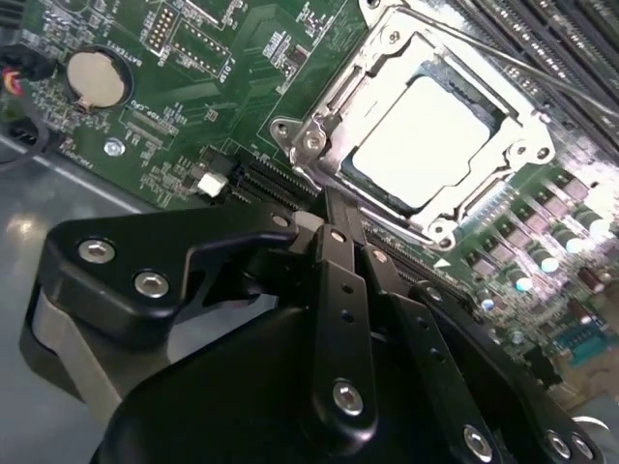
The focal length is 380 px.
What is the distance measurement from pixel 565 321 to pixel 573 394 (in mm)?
40

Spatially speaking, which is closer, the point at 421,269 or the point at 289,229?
the point at 289,229

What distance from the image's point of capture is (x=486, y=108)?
0.150m

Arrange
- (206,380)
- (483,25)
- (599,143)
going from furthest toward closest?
(599,143), (483,25), (206,380)

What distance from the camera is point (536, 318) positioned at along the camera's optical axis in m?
0.214

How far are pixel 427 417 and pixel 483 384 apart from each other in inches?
1.35

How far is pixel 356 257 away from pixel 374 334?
3.5 cm

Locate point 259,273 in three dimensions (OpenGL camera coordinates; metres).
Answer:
(-0.014, -0.012, -0.108)

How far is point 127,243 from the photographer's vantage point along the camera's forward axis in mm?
77

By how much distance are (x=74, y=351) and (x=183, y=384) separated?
0.024m

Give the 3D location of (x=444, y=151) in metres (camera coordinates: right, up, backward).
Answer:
(0.055, 0.032, -0.153)

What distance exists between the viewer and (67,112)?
0.499 feet

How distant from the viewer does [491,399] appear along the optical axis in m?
0.091

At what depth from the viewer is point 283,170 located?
0.166 meters

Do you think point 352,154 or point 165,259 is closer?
point 165,259

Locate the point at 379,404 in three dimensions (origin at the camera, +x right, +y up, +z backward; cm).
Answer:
(1.4, -3.3, -7.3)

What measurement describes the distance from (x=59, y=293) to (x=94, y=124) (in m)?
0.111

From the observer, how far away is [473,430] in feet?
0.218

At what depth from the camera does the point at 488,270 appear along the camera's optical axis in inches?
7.34

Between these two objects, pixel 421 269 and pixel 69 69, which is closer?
pixel 69 69

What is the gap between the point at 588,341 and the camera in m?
0.210

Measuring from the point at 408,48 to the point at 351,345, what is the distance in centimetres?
10.9

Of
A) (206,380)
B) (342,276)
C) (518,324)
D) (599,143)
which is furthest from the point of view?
(518,324)
